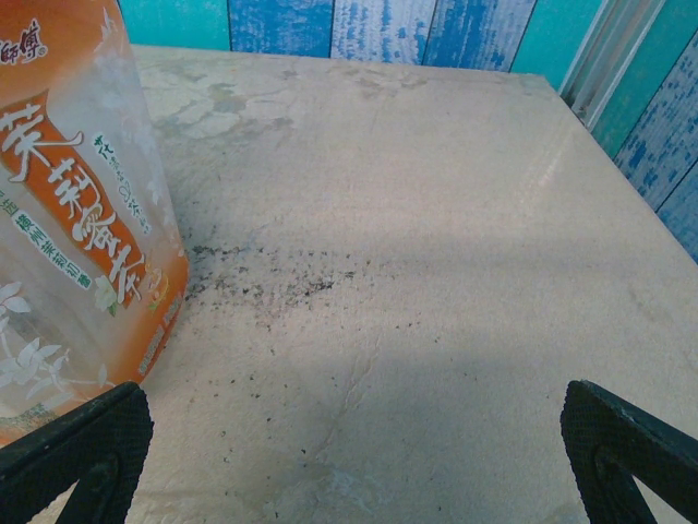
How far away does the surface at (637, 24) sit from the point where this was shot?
15.1 inches.

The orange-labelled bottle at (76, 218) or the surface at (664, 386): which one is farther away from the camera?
The surface at (664, 386).

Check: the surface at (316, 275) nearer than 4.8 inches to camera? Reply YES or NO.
NO.

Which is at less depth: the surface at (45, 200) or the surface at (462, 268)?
The surface at (45, 200).

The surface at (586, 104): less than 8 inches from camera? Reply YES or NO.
NO.

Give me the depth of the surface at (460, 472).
6.6 inches.

